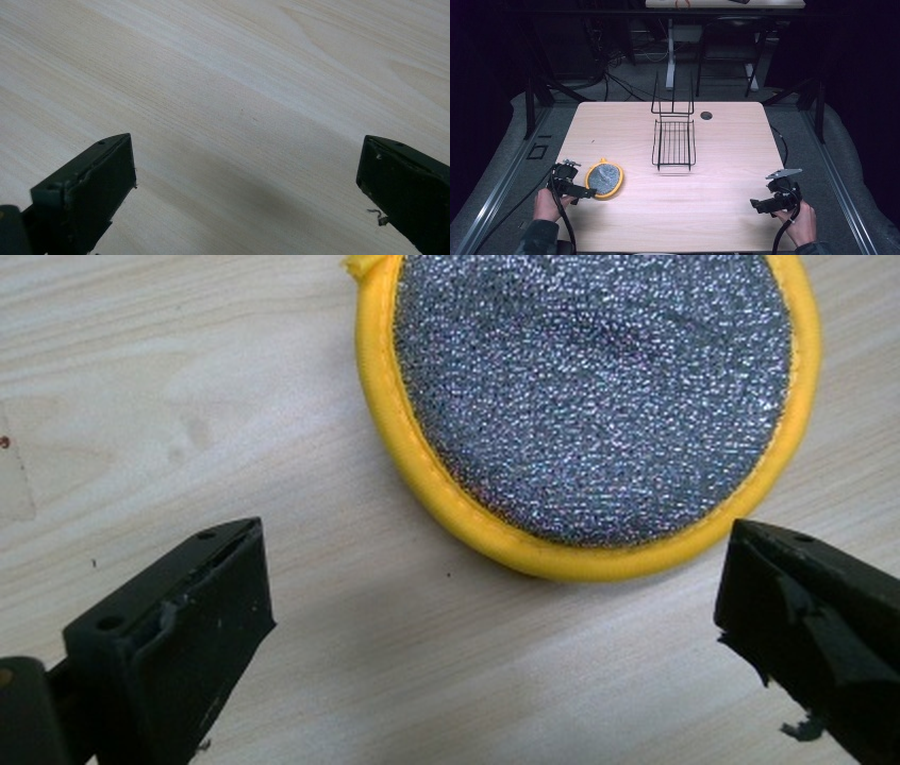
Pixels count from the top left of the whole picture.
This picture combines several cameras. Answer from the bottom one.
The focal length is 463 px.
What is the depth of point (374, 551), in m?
0.128
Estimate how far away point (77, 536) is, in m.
0.123
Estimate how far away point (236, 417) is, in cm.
13.0
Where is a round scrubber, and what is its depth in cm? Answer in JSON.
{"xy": [588, 404], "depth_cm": 11.4}
